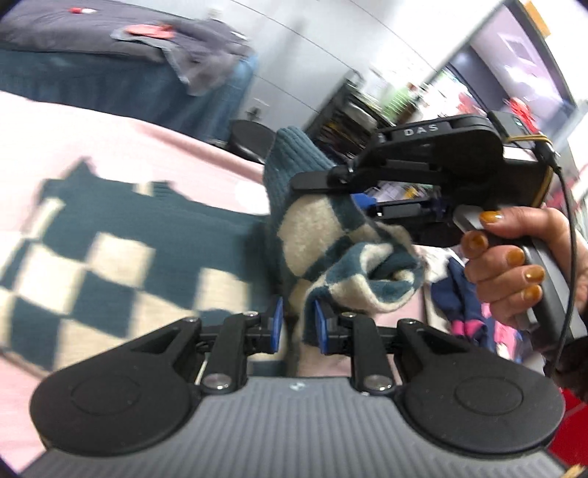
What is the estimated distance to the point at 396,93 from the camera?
831 millimetres

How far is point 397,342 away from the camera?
0.089 metres

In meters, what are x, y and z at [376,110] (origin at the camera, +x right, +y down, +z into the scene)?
(0.275, -0.426, 0.826)

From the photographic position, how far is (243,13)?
0.917m

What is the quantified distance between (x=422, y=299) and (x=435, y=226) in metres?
0.212

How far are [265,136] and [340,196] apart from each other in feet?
3.385

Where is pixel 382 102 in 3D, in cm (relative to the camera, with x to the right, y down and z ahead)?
(31.0, -48.0, 85.9)

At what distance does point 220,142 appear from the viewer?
90.8 cm

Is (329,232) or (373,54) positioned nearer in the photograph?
(329,232)

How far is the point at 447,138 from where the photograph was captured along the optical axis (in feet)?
0.377

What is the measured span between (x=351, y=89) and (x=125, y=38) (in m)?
0.729

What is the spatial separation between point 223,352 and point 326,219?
0.107 metres

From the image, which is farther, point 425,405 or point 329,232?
point 329,232

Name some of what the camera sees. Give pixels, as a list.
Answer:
- sweater (110, 257)

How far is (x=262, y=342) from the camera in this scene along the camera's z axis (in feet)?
0.318

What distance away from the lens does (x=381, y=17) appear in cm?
91.2

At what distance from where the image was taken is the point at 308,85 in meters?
1.180
